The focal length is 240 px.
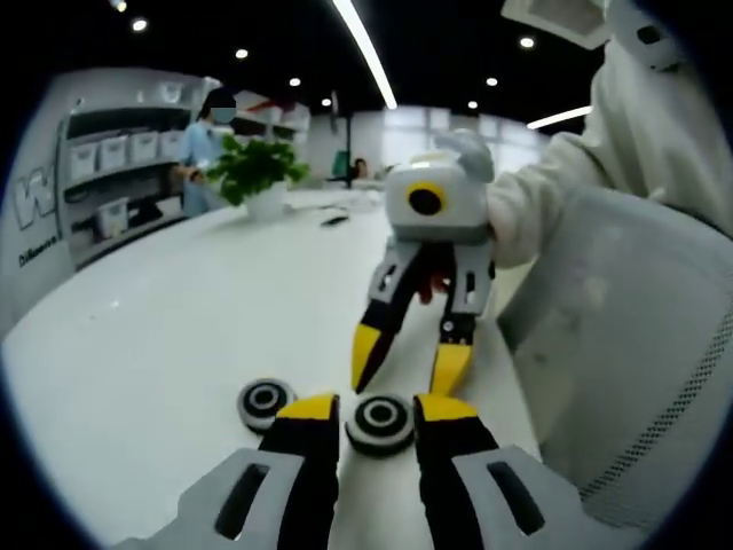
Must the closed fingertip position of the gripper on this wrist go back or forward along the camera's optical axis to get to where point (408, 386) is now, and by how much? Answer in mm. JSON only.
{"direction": "forward", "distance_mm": 58}

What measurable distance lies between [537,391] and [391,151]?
17.087 ft

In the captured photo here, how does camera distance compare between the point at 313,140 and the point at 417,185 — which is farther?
the point at 313,140

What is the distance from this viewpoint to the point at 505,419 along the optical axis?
137 millimetres

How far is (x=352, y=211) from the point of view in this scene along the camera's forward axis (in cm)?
85.9

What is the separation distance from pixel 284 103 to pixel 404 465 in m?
4.879

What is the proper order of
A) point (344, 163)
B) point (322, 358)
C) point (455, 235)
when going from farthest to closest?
point (344, 163) > point (322, 358) > point (455, 235)

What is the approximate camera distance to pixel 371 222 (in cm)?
68.4

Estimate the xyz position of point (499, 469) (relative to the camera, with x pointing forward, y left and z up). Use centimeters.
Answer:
(4.9, -3.8, -5.6)

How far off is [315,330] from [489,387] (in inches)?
6.68

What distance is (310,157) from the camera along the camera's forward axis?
4.560m

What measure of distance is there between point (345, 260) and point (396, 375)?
0.838 ft

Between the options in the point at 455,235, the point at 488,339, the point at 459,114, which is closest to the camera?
the point at 455,235

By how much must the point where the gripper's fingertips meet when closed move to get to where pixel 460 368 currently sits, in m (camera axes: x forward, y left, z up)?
(0.023, -0.051, 0.004)

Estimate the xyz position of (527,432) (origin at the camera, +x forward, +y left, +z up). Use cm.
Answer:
(12.3, -11.0, -10.8)

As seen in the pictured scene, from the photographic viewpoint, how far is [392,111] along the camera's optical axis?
169.19 inches

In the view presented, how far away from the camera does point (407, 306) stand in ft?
0.638

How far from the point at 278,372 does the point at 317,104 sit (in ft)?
18.597

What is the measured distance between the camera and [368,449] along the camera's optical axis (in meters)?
0.116

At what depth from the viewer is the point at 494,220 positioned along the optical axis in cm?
22.1

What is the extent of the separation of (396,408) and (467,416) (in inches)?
2.44

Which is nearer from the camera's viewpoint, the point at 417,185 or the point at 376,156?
the point at 417,185

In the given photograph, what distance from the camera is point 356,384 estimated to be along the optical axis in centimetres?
15.8

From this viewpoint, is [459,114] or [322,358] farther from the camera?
[459,114]

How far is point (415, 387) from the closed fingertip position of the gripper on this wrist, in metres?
0.068

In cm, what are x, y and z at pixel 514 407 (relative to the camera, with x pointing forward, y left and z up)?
(14.6, -10.9, -9.6)

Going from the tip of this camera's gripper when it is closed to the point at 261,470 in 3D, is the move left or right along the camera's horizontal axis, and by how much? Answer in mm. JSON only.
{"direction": "left", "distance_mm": 37}
